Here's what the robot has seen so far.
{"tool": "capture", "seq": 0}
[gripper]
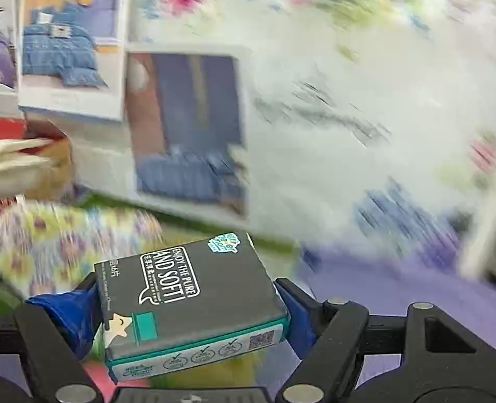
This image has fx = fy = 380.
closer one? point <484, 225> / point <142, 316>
Point <142, 316>

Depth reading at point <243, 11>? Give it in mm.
Approximately 401 mm

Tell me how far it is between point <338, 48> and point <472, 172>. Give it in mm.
Approximately 213 mm

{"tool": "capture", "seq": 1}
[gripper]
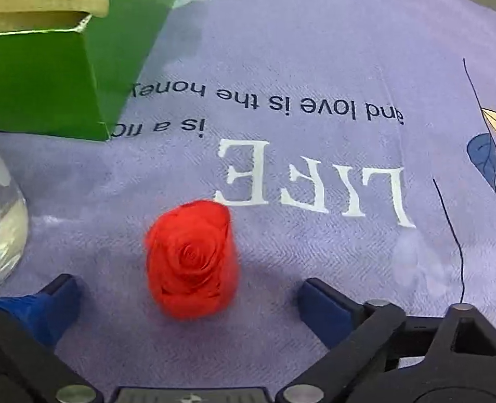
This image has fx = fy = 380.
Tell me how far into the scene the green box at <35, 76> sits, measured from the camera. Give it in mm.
Approximately 151 mm

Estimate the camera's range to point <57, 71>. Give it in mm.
Approximately 150 mm

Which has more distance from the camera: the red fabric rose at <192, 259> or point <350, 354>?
The red fabric rose at <192, 259>

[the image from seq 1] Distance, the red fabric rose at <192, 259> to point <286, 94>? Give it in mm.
Approximately 129 mm

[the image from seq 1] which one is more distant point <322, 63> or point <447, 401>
Point <322, 63>

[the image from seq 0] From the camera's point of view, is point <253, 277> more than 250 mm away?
No

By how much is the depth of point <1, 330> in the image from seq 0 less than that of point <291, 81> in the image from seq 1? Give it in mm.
153 mm

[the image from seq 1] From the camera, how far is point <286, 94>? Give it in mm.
Approximately 217 mm

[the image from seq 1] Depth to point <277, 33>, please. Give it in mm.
Approximately 254 mm

